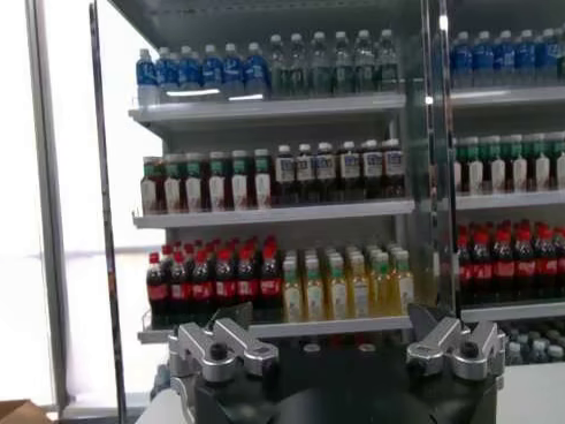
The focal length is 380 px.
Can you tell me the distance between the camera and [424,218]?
3.642ft

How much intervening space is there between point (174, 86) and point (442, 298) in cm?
106.6

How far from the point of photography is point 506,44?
1.196 metres

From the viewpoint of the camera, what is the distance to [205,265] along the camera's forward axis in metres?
1.205

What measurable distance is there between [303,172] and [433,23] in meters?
0.600

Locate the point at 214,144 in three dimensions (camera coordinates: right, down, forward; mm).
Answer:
(-265, -265, 1522)

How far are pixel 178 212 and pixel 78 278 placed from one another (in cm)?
95.3

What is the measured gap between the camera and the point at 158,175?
1227 mm

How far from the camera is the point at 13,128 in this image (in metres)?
1.836

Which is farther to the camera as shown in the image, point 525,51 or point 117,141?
point 117,141

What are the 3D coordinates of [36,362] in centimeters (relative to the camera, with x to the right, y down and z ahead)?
(-117.9, 72.2, 189.2)

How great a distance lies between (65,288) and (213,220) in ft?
3.632

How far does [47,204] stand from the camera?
5.996 feet

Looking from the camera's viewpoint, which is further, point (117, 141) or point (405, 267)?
point (117, 141)

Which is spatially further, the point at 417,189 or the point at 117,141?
the point at 117,141

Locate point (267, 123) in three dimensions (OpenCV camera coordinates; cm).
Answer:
(-5.1, -31.8, 138.1)

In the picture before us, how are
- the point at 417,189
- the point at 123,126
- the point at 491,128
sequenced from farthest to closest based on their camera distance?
the point at 123,126, the point at 491,128, the point at 417,189

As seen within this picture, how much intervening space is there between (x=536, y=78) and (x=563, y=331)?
0.895 m

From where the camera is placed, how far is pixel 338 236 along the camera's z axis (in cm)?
147.1

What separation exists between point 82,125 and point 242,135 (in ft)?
2.823

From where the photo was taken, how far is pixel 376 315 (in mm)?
1171

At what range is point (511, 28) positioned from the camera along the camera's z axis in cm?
144.4

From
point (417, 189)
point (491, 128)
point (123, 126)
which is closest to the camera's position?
point (417, 189)
